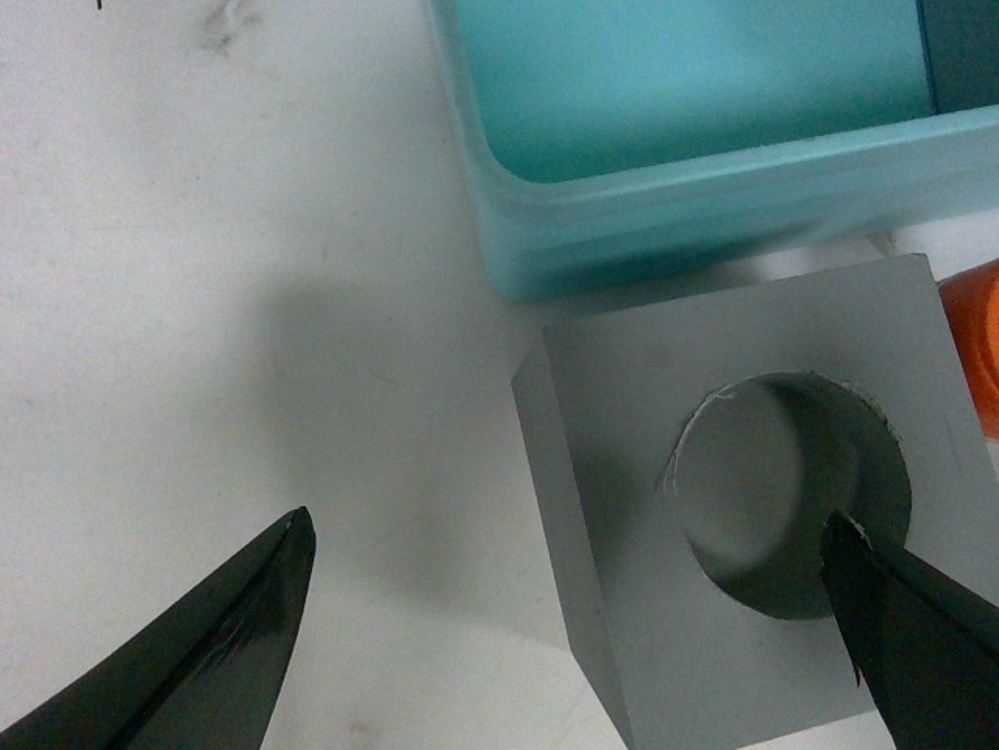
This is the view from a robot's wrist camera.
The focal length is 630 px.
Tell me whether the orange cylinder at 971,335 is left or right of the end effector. right
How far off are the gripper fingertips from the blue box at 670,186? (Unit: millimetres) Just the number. 62
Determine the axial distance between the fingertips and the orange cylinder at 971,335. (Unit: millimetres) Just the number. 47
